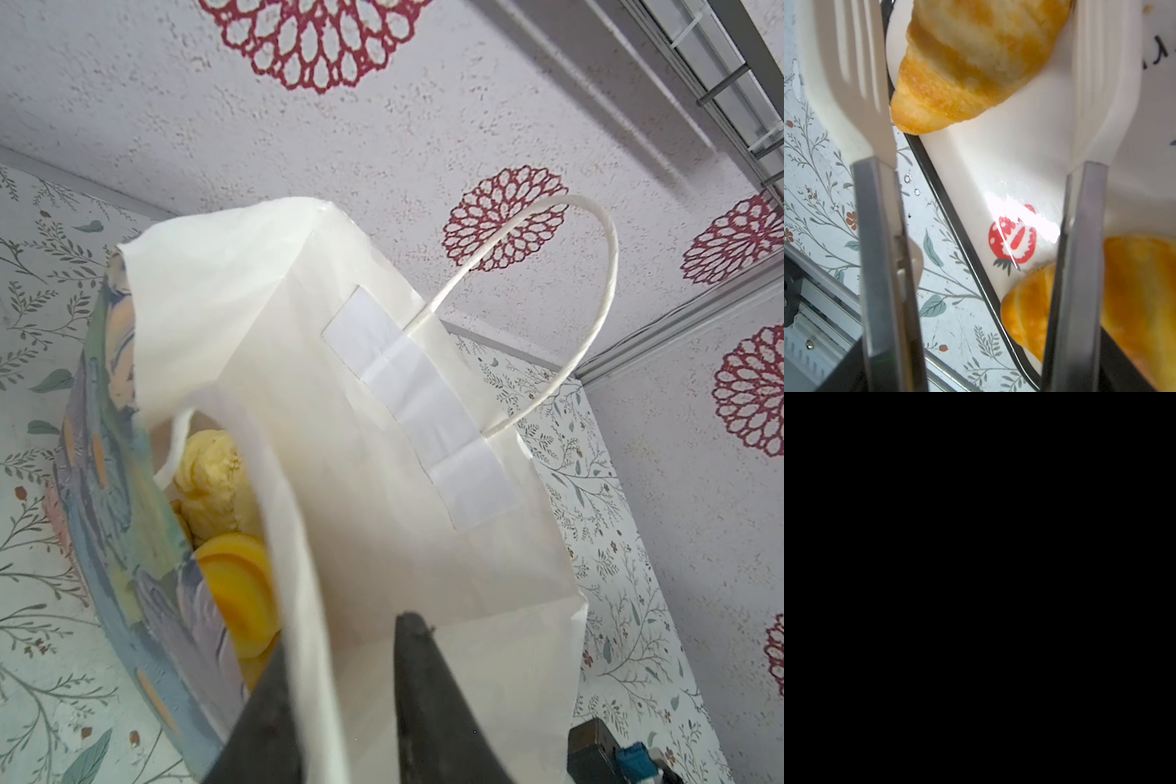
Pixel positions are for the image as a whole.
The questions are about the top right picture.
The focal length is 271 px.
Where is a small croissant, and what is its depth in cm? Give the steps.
Position in the image: (980, 33)
Edges: (912, 10), (1056, 41)
Size in the image = sqrt((1056 - 912)^2 + (41 - 10)^2) = 147 px
Actual size: about 6.6 cm
Distance = focal length * actual size / size in the image = 271 * 6.6 / 147 = 12.2 cm
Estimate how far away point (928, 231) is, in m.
0.200
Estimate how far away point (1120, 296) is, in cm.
11.2
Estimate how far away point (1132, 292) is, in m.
0.111
